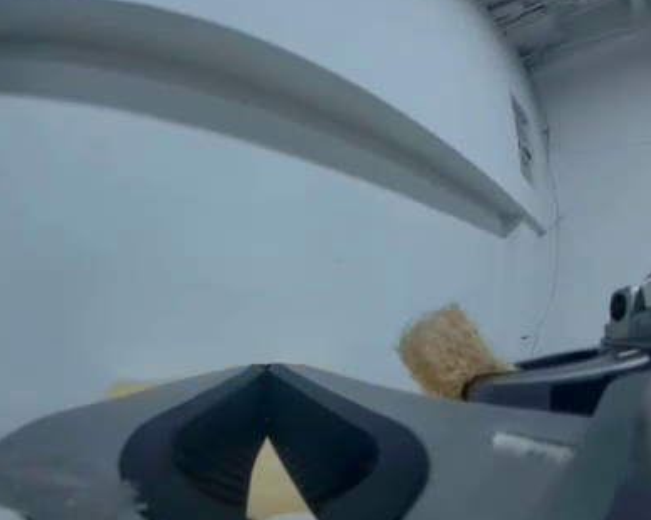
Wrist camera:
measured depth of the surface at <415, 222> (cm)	89.1
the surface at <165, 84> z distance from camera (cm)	39.5
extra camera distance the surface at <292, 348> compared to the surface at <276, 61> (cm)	19.5
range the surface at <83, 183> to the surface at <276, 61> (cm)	47.8
